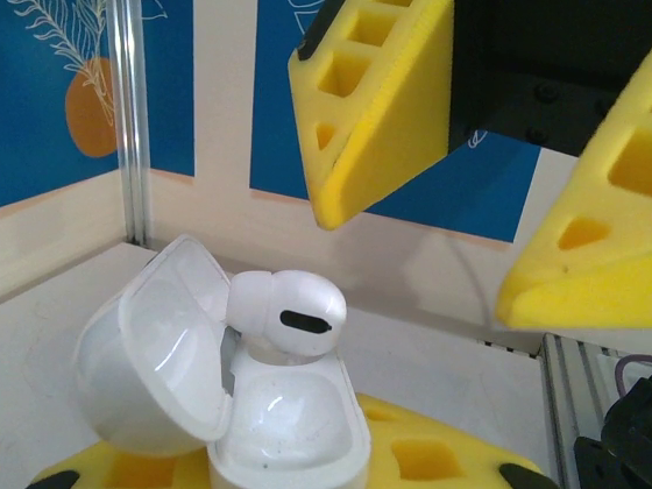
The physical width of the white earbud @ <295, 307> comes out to 1.4 centimeters.
